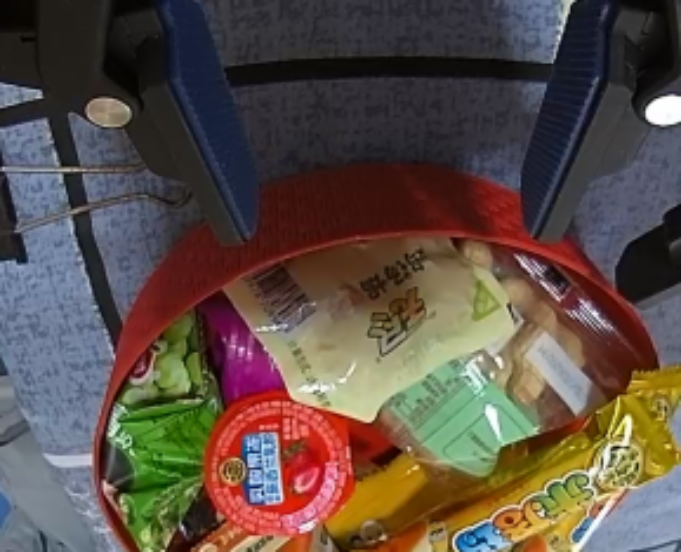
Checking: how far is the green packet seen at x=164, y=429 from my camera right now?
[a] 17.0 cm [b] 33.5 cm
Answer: a
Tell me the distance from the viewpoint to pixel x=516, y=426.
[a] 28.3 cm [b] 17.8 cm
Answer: b
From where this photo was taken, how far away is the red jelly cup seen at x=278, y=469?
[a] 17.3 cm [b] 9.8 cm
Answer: a
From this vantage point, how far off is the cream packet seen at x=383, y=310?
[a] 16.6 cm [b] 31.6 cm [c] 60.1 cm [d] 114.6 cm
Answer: a
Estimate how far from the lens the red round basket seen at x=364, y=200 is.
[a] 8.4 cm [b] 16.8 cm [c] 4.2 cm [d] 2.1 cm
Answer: b
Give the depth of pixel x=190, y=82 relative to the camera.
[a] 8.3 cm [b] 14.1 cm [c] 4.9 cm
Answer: a
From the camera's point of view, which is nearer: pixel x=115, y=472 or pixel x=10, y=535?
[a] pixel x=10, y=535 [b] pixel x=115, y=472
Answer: b
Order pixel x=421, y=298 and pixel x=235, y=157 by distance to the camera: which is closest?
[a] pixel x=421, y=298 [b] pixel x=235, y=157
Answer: b
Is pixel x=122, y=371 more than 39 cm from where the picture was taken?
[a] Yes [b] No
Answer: b
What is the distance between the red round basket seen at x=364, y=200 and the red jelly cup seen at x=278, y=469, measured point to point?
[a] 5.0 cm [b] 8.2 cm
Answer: b
